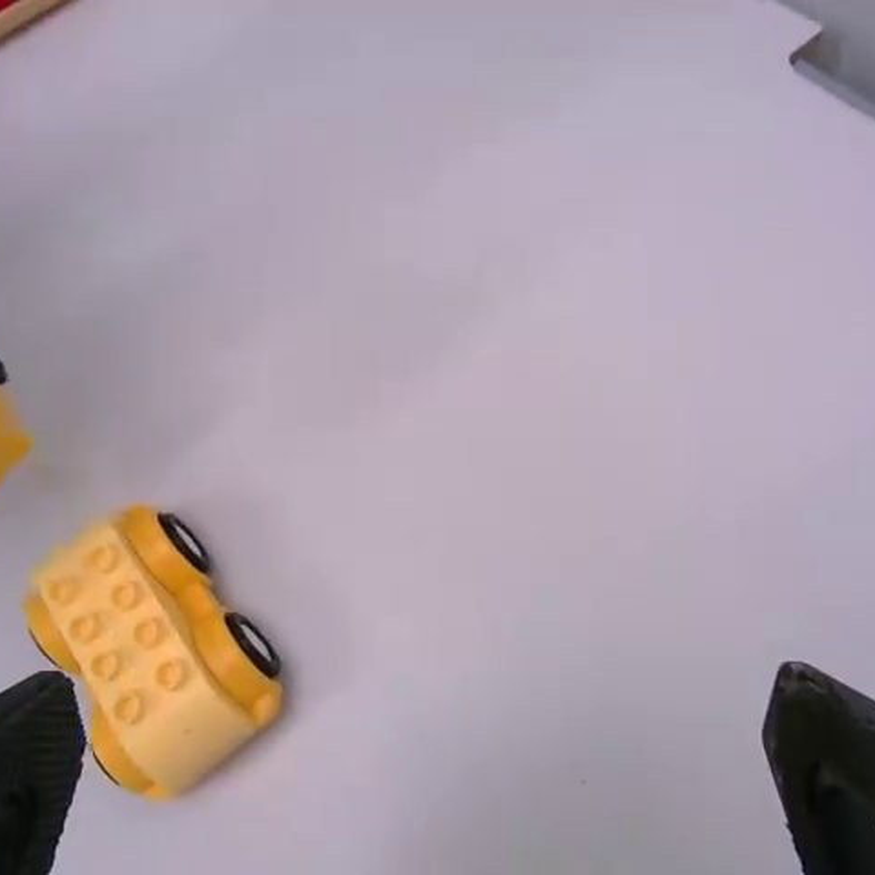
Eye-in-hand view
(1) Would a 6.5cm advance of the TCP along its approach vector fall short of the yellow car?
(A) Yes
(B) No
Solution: A
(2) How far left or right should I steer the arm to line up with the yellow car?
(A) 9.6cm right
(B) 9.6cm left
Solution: B
